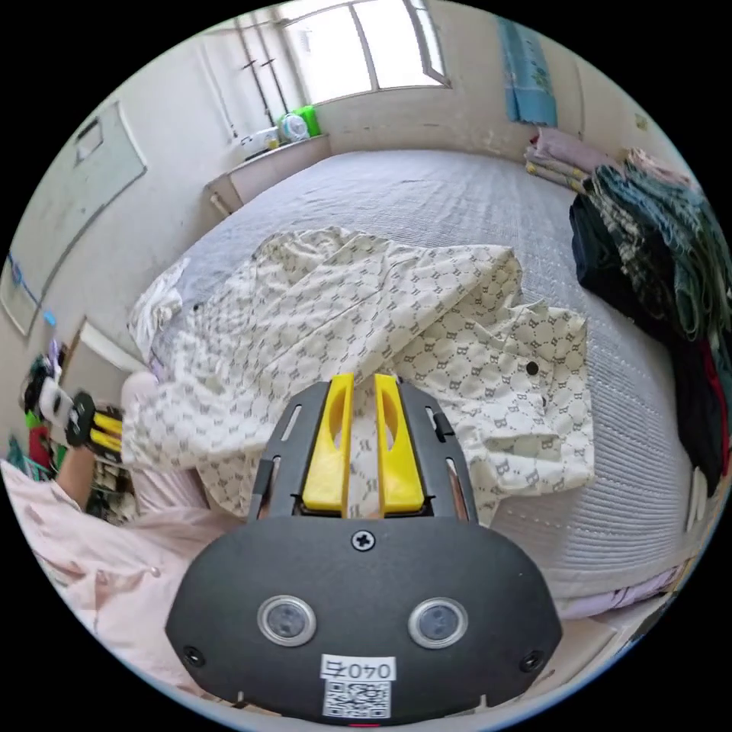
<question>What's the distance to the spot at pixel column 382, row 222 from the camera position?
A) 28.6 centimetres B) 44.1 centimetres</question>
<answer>B</answer>
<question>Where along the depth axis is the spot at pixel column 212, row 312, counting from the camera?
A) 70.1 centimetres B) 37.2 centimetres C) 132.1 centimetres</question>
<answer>B</answer>
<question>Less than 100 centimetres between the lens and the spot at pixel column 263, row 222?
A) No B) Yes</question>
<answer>B</answer>
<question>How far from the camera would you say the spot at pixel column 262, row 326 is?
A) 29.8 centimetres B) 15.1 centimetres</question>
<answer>A</answer>
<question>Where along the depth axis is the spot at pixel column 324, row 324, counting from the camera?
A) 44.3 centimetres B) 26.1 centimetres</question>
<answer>B</answer>
